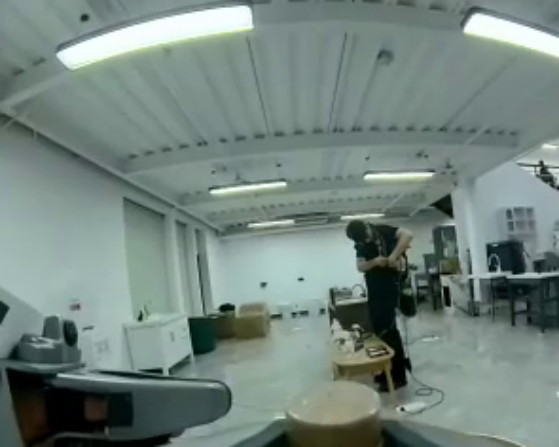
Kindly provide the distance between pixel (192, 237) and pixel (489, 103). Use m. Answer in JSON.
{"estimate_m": 5.34}
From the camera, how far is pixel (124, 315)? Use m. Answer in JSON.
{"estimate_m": 3.36}
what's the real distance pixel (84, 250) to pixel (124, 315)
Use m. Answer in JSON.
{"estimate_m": 0.97}
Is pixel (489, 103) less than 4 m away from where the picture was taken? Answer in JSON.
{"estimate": true}
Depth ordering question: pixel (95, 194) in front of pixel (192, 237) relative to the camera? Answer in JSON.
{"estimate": true}
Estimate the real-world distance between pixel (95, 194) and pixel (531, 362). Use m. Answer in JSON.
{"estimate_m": 4.98}
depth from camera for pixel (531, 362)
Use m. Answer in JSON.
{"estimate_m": 1.81}
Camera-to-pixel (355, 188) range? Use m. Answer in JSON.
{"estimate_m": 4.89}
